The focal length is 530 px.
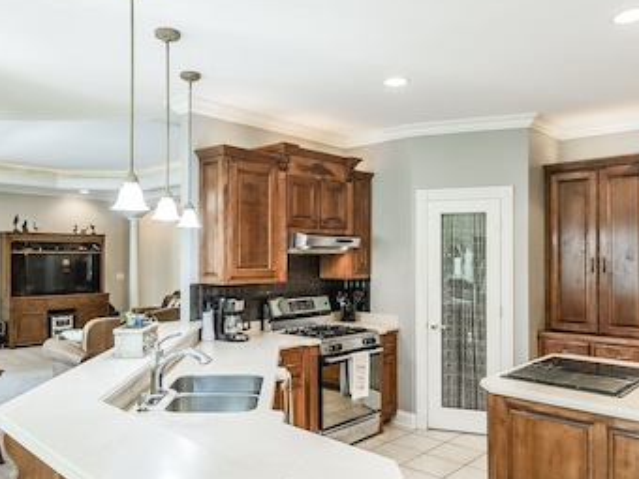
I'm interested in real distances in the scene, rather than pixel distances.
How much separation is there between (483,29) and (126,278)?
29.7ft

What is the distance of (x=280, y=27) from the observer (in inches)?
106

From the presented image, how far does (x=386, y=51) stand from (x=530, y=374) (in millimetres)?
1914

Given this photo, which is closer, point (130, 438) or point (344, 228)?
point (130, 438)

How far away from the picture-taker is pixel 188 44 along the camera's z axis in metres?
2.88

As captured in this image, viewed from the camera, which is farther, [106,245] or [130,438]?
[106,245]

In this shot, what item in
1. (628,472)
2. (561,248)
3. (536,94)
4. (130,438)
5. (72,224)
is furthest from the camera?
(72,224)

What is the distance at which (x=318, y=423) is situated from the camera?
3.98 meters

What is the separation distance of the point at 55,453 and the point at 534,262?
162 inches

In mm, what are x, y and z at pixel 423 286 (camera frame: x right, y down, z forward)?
(916, 423, 4728)

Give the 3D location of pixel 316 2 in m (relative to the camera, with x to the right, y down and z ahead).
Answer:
(-0.02, -1.08, 2.43)

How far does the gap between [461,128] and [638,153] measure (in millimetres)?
1423

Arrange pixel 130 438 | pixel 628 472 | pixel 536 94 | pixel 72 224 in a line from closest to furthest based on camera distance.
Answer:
pixel 130 438 → pixel 628 472 → pixel 536 94 → pixel 72 224

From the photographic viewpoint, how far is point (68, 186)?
8524mm

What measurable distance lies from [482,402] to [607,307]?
1.29m

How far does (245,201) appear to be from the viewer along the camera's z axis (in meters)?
3.90

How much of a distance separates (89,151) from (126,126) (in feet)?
6.55

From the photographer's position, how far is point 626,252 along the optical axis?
4324mm

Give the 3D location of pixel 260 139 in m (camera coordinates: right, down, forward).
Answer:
(-0.50, -0.83, 4.39)

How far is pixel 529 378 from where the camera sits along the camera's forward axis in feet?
8.56

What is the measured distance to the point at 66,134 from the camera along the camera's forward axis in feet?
18.9

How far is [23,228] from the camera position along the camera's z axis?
8.78 m

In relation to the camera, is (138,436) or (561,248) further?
(561,248)
